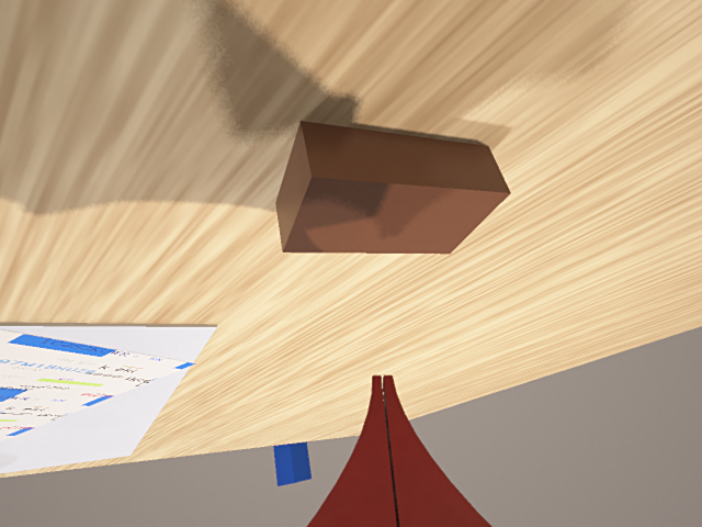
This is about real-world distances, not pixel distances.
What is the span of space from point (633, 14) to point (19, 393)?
0.342 metres

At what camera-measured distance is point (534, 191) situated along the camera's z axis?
0.170 meters

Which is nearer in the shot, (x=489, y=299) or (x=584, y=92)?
(x=584, y=92)

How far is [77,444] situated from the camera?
41.1 cm

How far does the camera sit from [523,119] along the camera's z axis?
0.131 meters

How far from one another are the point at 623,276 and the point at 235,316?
0.265 m

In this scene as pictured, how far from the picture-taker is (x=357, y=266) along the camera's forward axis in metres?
0.197

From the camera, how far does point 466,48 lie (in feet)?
0.343

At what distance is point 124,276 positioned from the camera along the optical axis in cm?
16.5

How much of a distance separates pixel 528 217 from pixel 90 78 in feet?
0.559

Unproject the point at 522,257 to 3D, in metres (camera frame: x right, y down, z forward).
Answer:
(0.094, -0.003, 0.228)

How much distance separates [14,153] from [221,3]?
0.067m

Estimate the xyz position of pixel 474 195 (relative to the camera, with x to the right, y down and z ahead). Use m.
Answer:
(0.038, -0.021, 0.127)

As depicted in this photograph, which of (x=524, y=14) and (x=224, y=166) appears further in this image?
(x=224, y=166)

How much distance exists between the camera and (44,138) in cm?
10.3

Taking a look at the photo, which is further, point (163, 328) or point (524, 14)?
point (163, 328)

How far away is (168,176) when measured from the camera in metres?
0.122
